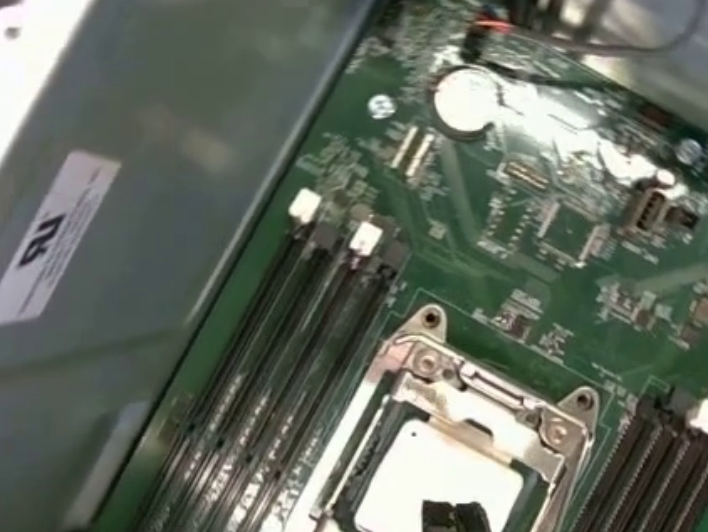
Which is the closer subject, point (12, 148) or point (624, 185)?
point (12, 148)

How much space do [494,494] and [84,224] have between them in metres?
0.14

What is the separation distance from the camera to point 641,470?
202 mm

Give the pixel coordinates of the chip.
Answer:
[433, 492]

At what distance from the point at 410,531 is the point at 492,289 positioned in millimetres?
79

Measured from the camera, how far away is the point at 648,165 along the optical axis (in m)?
0.21

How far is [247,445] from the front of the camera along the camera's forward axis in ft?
0.70

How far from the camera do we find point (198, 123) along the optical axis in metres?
0.14

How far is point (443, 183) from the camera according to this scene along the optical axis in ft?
0.69

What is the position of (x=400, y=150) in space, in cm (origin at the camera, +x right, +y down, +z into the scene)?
(1.5, -3.7, 21.3)

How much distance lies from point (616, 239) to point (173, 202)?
13.7 cm

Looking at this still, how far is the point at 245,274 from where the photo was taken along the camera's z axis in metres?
0.21

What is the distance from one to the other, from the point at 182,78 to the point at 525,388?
14.1cm

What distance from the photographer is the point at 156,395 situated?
0.712 ft

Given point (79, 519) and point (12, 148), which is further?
point (79, 519)

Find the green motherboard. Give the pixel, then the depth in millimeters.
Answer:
(584,234), 208 millimeters

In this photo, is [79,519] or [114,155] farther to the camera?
[79,519]

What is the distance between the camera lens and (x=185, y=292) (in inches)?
7.62

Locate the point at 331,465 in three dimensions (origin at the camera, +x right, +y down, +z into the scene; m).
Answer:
(-0.007, 0.063, 0.211)
